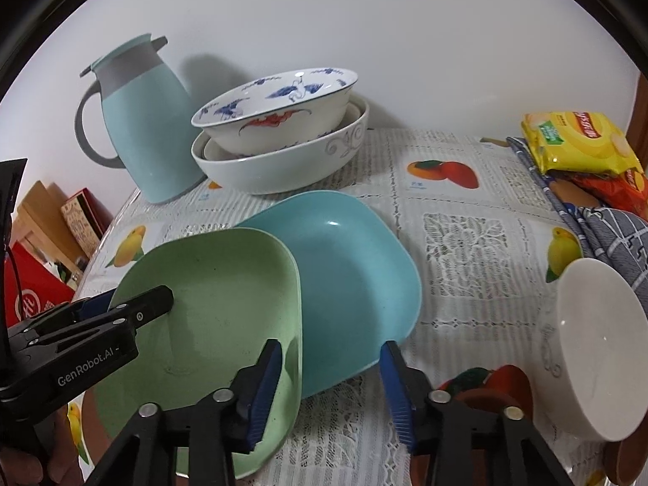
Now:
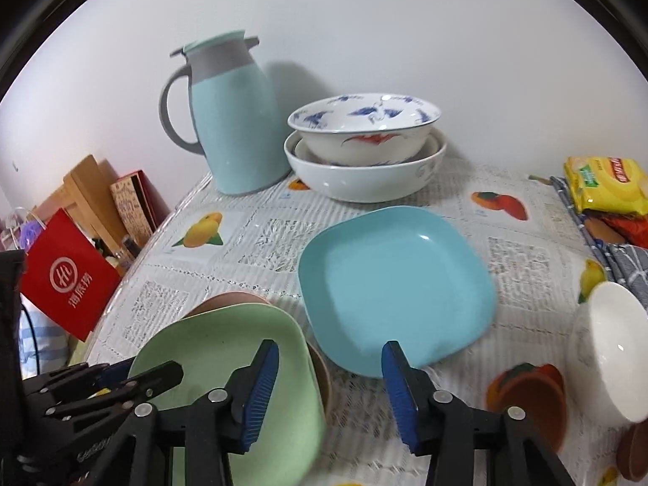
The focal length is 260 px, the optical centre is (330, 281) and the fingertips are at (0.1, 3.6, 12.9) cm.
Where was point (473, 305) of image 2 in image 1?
[396, 301]
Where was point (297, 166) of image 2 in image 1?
[203, 166]
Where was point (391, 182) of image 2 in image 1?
[297, 166]
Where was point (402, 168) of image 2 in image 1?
[306, 148]
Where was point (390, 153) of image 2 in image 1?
[299, 133]
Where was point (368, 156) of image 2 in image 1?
[271, 141]
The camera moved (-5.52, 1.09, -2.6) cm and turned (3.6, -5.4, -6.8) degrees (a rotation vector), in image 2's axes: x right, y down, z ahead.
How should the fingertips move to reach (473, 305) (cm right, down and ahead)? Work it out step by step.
Match in image 1: (396, 301)
Lens distortion: too large to triangulate
Estimated depth ≈ 17.6 cm
Right of the camera ≈ 10.9 cm
Down from the camera ≈ 1.8 cm
From the fingertips = (right, down, depth) - fingertips = (10.9, 1.8, 17.6) - (0.1, 3.6, 12.9) = (10.8, -1.8, 4.7) cm
Between the fingers? no
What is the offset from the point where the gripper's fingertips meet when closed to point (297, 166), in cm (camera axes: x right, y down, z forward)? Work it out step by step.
Match in image 1: (203, 166)
Lens distortion: too large to triangulate
Estimated depth ≈ 25.2 cm
Right of the camera ≈ -3.5 cm
Down from the camera ≈ -12.1 cm
From the fingertips = (right, down, depth) - fingertips = (-3.5, -12.1, 25.2) - (0.1, 3.6, 12.9) = (-3.6, -15.7, 12.3) cm
Between the fingers? no
